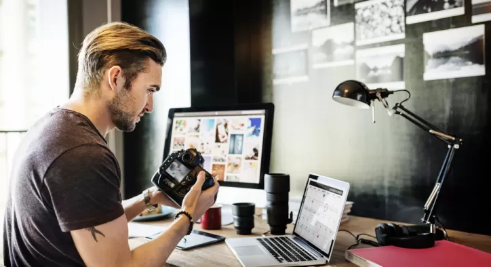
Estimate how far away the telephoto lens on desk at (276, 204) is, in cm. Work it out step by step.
Edges: (276, 173), (281, 234)
Actual size ≈ 20.1 cm
Size in the image = √((281 − 276)² + (234 − 173)²) = 61 px
Focal length ≈ 420 px
Depth = focal length × actual size ÷ size in the image = 420 × 20.1 ÷ 61 = 138.4 cm
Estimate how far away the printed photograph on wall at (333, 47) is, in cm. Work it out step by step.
Edges: (333, 25), (333, 66)
Actual size ≈ 16.6 cm
Size in the image = 66 − 25 = 41 px
Depth = focal length × actual size ÷ size in the image = 420 × 16.6 ÷ 41 = 170.0 cm
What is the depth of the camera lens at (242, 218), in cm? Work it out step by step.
Edges: (243, 202), (243, 235)
Actual size ≈ 10.9 cm
Size in the image = 235 − 202 = 33 px
Depth = focal length × actual size ÷ size in the image = 420 × 10.9 ÷ 33 = 138.7 cm
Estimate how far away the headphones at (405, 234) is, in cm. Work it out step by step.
Edges: (375, 234), (444, 236)
Actual size ≈ 19.1 cm
Size in the image = √((444 − 375)² + (236 − 234)²) = 69 px
Depth = focal length × actual size ÷ size in the image = 420 × 19.1 ÷ 69 = 116.3 cm
